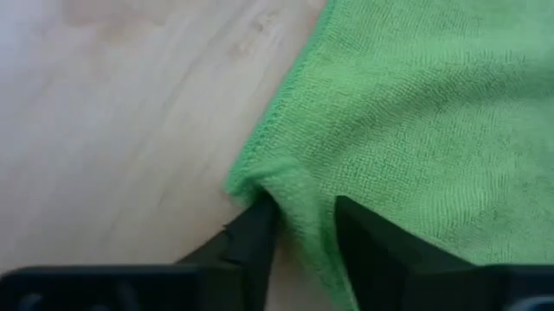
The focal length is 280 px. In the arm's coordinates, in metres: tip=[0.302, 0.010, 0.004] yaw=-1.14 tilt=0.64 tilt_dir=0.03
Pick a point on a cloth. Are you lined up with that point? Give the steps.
Cloth: pixel (298, 203)
Going straight down, the gripper lands at: (305, 207)
Gap right in the image ≈ -0.006 m
Gap up in the image ≈ 0.001 m
Image right, in the arm's axes = (cos(yaw), sin(yaw)) = (cos(-1.14), sin(-1.14)) = (0.418, -0.909)
Image up, in the arm's axes = (-sin(yaw), cos(yaw)) = (0.909, 0.418)
Move = gap right × image right + gap up × image up = -0.006 × (0.418, -0.909) + 0.001 × (0.909, 0.418) = (-0.002, 0.006) m
Target = tip + move = (0.302, 0.010) + (-0.002, 0.006) = (0.300, 0.016) m
Length of the move = √((-0.002)² + 0.006²) = 0.006 m
Lined up (within 0.02 m)? 0.006 < 0.02, so yes
